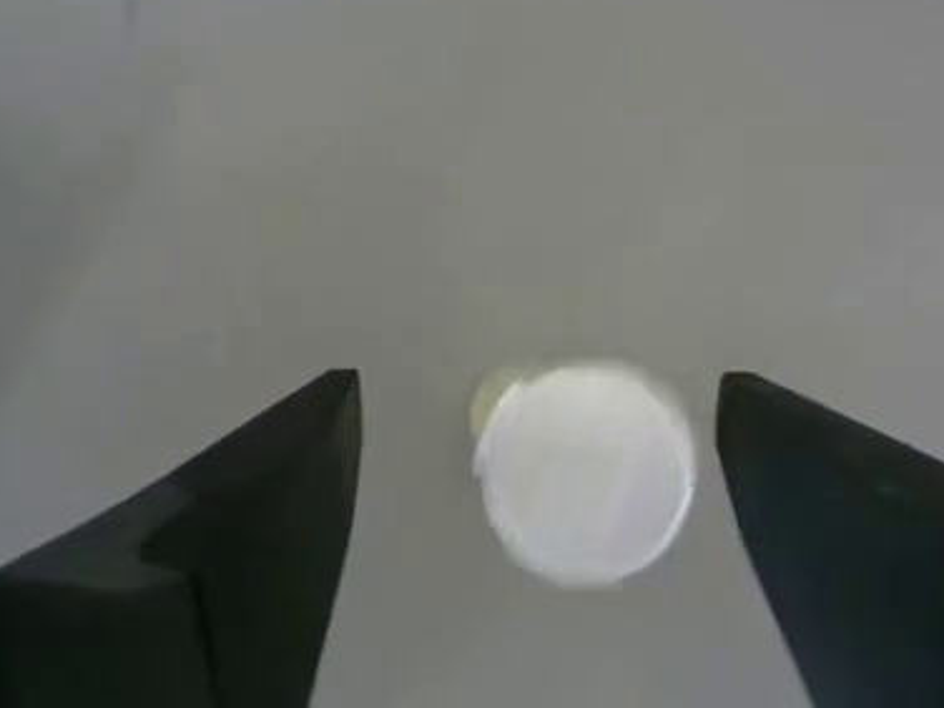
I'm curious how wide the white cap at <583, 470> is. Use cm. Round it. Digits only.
3
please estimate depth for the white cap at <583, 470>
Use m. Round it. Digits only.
0.10
